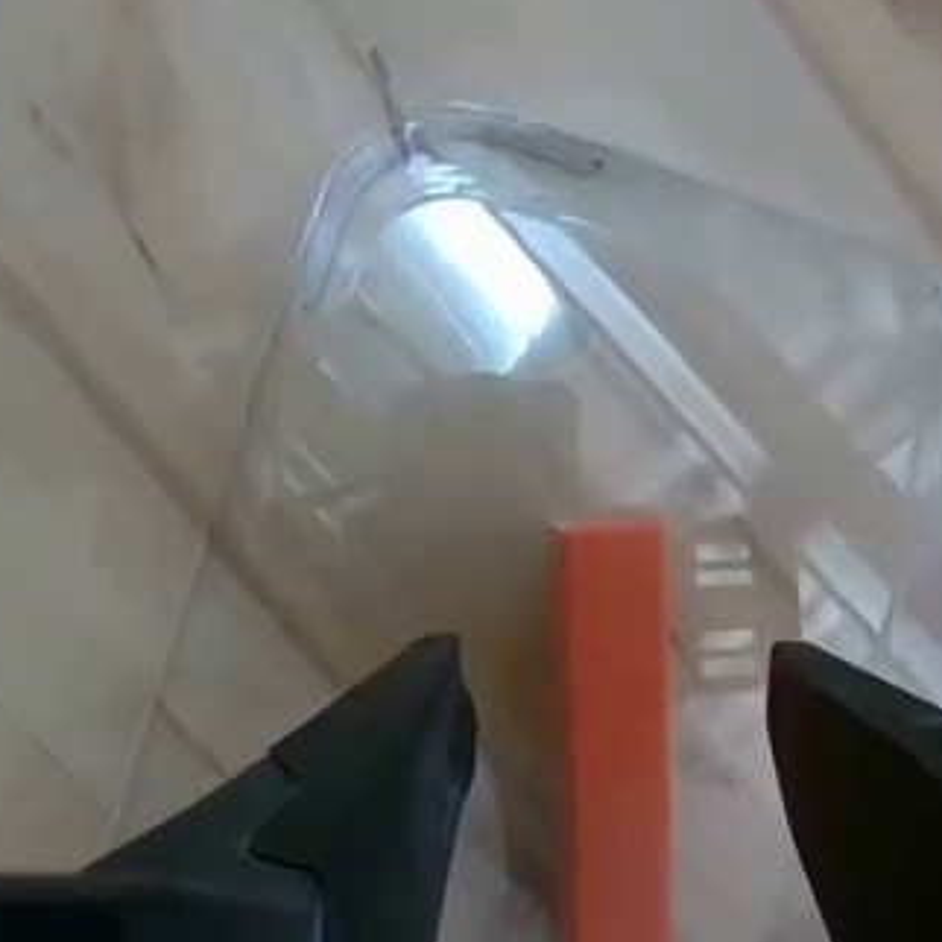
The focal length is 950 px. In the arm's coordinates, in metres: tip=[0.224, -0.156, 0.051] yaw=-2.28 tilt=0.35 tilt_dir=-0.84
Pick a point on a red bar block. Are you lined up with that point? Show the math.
Red bar block: pixel (612, 595)
Going straight down, the gripper lands at: (594, 643)
Error right in the image ≈ 0.003 m
Error up in the image ≈ 0.008 m
Image right, in the arm's axes = (cos(yaw), sin(yaw)) = (cos(-2.28), sin(-2.28)) = (-0.651, -0.759)
Image up, in the arm's axes = (-sin(yaw), cos(yaw)) = (0.759, -0.651)
Move = error right · image right + error up · image up = 0.003 · (-0.651, -0.759) + 0.008 · (0.759, -0.651) = (0.004, -0.007) m
Goal = tip + move = (0.224, -0.156) + (0.004, -0.007) = (0.228, -0.163) m
Length of the move = √(0.004² + (-0.007)²) = 0.008 m
Lined up (within 0.02 m)? 0.008 < 0.02, so yes
